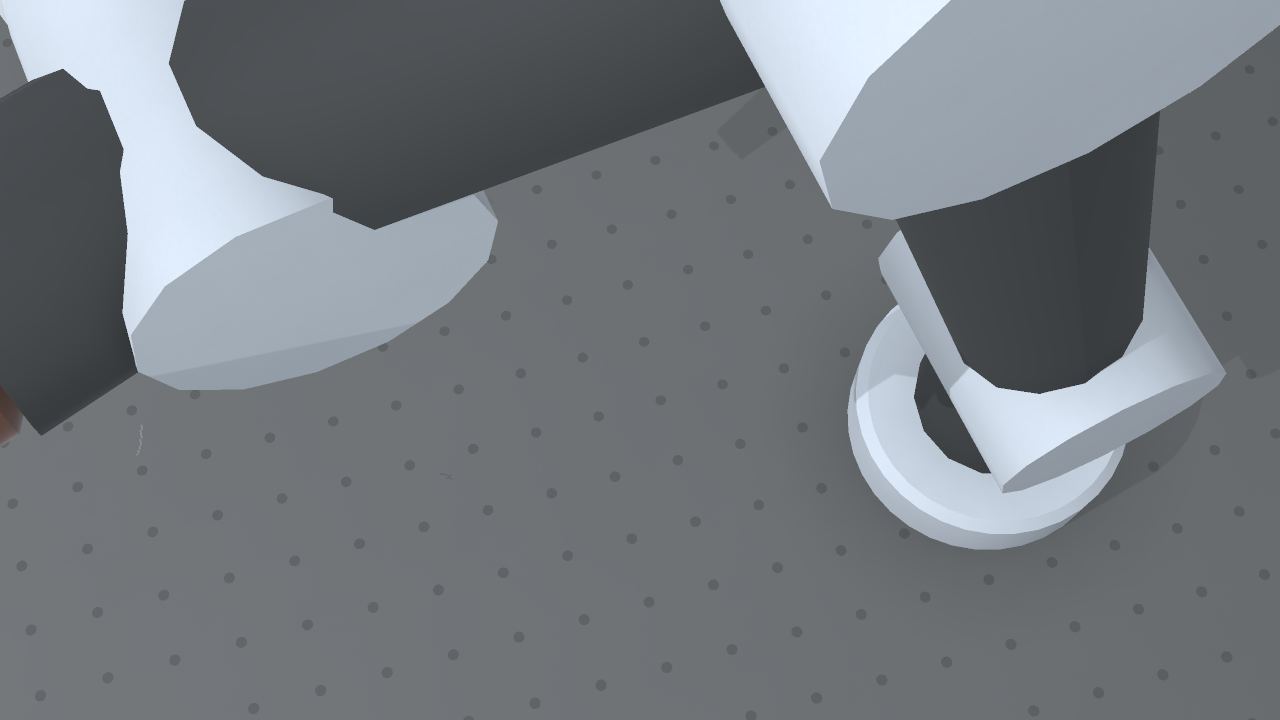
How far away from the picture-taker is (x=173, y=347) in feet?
1.030

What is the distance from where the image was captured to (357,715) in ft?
1.931

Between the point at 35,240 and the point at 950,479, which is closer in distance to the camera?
the point at 35,240

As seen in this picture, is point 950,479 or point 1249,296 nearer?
point 950,479

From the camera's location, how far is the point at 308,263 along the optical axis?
1.007 feet

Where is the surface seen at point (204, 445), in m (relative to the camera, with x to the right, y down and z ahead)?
(-0.170, 0.033, 0.623)

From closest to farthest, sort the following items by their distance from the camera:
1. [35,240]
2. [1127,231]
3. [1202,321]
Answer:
[35,240], [1127,231], [1202,321]

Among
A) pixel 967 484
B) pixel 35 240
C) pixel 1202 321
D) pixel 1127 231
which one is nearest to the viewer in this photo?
pixel 35 240

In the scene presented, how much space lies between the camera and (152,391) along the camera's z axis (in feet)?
2.066

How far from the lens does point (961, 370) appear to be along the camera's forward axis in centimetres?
49.5

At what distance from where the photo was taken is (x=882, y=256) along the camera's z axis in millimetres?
516

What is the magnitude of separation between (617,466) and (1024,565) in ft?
0.523

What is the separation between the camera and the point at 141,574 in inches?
23.87

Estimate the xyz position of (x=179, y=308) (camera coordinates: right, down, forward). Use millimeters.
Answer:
(-87, -10, 300)

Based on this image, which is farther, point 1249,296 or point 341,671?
point 1249,296

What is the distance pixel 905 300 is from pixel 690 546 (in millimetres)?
147

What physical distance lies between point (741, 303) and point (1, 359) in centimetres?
38.2

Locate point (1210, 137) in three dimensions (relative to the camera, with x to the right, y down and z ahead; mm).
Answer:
(237, -92, 661)

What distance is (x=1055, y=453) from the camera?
48.3 centimetres

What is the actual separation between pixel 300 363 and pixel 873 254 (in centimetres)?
34.5

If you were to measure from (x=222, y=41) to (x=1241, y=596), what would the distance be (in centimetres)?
46.1

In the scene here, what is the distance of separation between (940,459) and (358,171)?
13.81 inches

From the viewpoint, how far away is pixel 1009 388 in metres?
0.479
